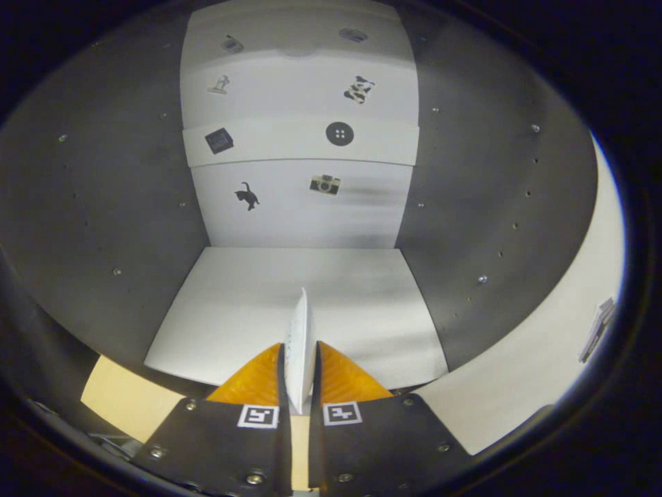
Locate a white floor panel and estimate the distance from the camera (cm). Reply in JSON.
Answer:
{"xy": [267, 304], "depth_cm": 26.8}

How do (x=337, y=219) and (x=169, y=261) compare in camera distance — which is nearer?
(x=169, y=261)

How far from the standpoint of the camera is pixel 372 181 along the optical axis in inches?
13.14

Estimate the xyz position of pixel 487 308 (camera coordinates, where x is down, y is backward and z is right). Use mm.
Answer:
(57, -158, 140)

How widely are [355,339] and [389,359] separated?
48mm

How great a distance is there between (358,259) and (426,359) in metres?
0.204

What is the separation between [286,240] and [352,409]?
34.6 centimetres

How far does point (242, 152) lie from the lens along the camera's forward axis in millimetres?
290

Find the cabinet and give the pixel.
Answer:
(81, 207)

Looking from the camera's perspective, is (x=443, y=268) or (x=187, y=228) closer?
(x=443, y=268)

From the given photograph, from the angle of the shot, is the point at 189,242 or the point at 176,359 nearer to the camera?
the point at 176,359

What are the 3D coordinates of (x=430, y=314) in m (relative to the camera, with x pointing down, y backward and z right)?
(0.096, -0.265, 0.133)

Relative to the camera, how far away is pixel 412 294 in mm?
300

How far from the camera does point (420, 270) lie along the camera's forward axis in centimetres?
30.7

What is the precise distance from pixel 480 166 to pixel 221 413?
26.6 centimetres

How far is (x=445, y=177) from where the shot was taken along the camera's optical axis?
0.233 metres

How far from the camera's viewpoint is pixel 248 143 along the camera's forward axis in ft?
0.924

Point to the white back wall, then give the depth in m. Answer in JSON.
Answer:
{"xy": [301, 214], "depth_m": 0.361}

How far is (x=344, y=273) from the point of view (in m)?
0.330

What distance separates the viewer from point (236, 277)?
0.304 meters
